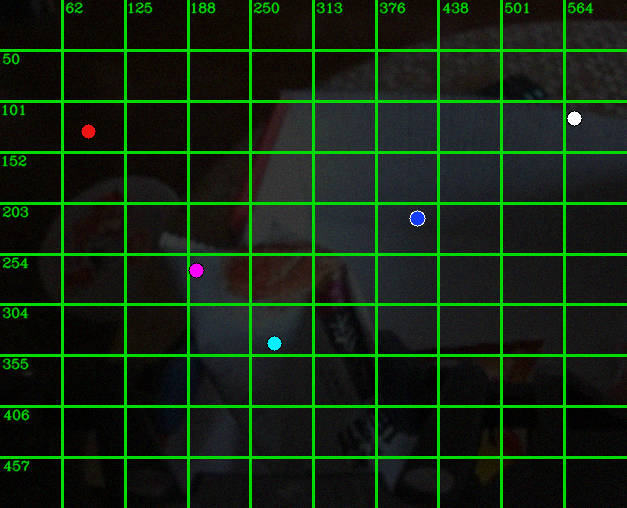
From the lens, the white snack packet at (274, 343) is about 13.3 centimetres away.
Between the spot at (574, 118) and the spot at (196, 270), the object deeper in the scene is the spot at (574, 118).
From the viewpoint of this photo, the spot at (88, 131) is 125.0 centimetres away.
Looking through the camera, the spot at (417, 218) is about 29.7 centimetres away.
